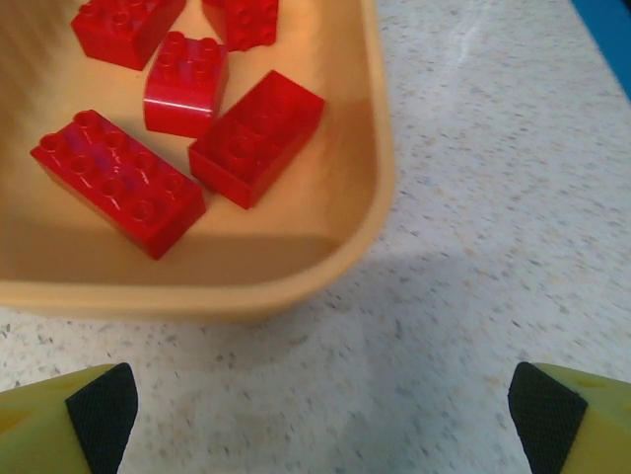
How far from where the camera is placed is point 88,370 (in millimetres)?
86

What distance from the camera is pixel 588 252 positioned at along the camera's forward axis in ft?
0.677

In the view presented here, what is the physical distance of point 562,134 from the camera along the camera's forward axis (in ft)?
0.798

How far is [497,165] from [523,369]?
0.535 feet

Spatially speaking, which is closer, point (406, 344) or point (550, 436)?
point (550, 436)

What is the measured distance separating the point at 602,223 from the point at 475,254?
87 millimetres

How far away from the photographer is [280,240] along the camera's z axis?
0.175 metres

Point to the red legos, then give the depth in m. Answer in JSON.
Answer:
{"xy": [129, 182], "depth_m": 0.154}

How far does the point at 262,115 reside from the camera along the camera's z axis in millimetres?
176

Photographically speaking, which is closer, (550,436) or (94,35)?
(550,436)

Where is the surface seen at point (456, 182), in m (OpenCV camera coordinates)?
(0.077, -0.032, 0.212)

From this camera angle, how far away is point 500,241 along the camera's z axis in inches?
7.86

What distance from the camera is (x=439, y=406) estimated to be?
0.521 ft

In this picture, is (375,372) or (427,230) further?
(427,230)

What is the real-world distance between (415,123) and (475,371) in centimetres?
13.9

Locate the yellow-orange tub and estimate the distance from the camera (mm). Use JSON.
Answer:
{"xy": [247, 268], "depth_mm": 167}

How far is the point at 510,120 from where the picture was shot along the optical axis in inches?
9.47

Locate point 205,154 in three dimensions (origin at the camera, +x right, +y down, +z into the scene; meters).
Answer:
(-0.047, -0.036, 0.161)

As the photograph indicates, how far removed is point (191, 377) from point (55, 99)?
15.5cm
